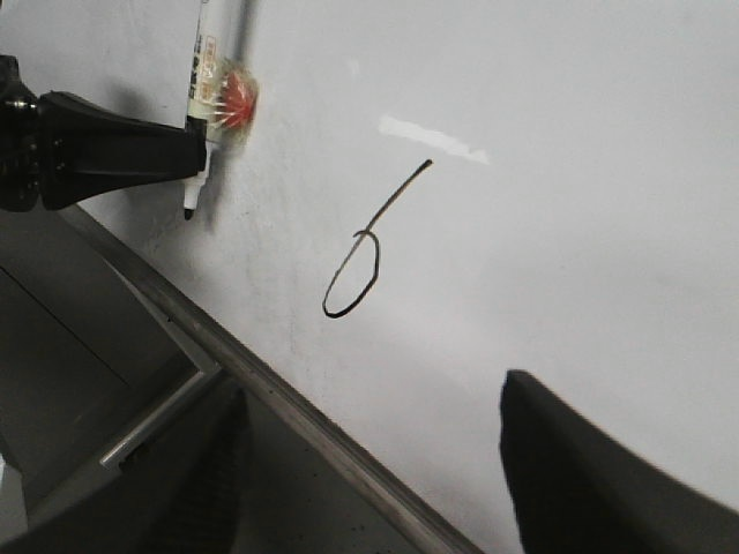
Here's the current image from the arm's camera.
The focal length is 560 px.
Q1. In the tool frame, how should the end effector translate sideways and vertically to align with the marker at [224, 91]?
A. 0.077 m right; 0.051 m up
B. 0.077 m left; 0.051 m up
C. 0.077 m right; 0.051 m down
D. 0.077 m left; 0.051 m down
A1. B. 0.077 m left; 0.051 m up

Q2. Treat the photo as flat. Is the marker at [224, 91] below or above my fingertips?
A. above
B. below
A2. A. above

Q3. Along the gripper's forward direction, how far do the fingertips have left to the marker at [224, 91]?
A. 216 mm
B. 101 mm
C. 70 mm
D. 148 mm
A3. A. 216 mm

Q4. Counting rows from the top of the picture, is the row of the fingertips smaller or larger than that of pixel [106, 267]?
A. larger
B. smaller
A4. A. larger

